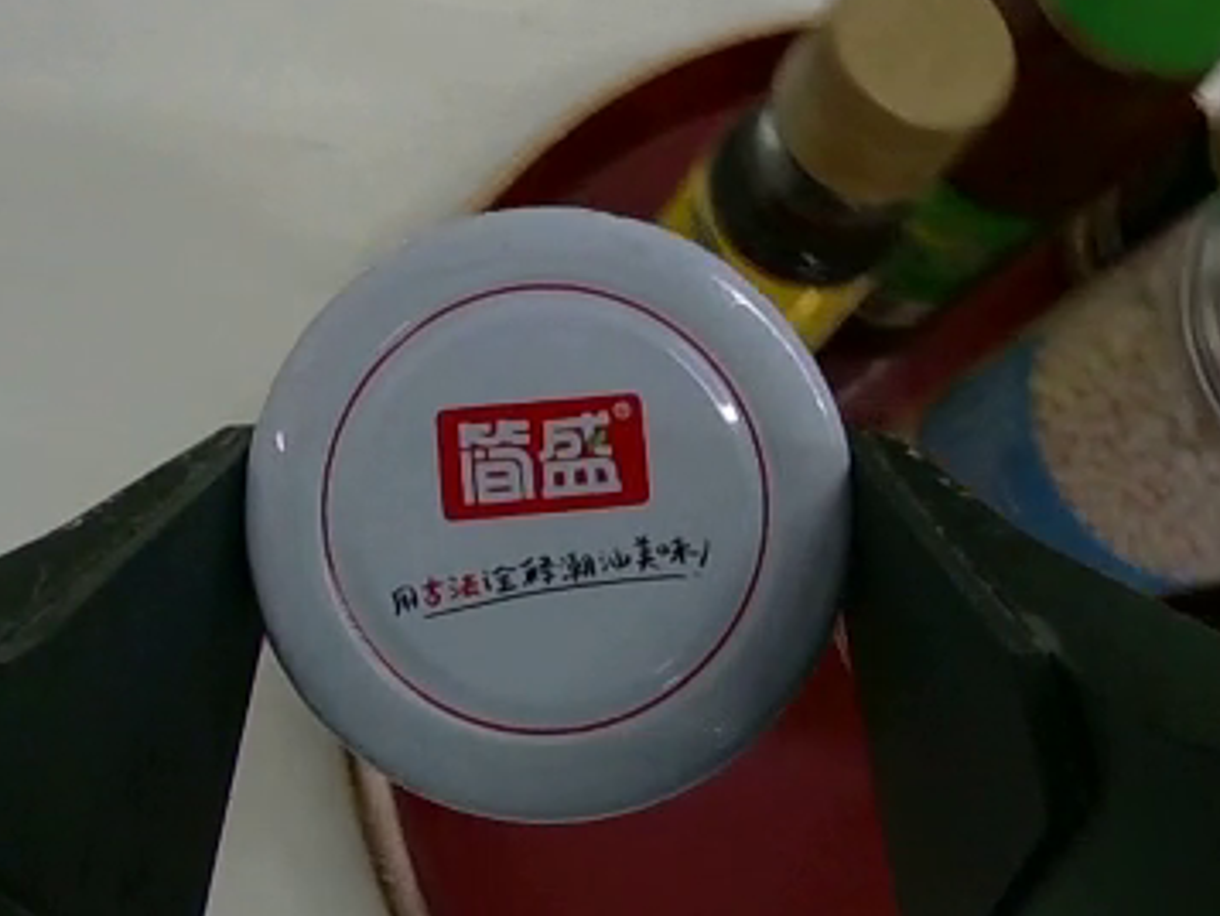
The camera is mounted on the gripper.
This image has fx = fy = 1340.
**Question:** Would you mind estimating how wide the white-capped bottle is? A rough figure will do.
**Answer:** Around 6 cm.

